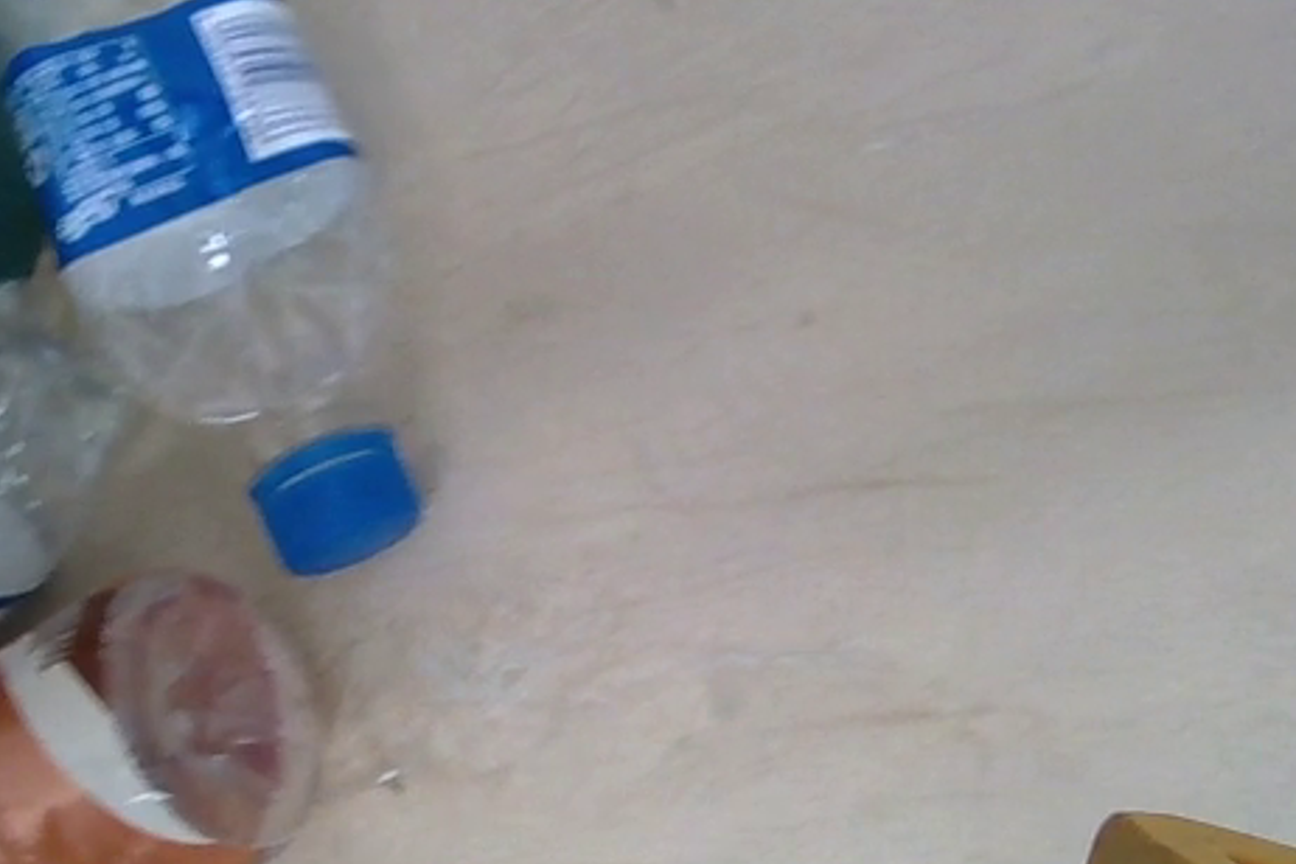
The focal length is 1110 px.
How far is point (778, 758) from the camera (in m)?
0.211
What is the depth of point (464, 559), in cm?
23.2
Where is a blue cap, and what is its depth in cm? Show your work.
Location: (332, 497)
Edge pixels: (270, 535), (408, 466)
Apparent span = √((408 − 270)² + (535 − 466)²) = 154 px
Real span ≈ 3.0 cm
Depth = focal length × real span / apparent span = 1110 × 3.0 / 154 = 21.6 cm
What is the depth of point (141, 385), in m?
0.214
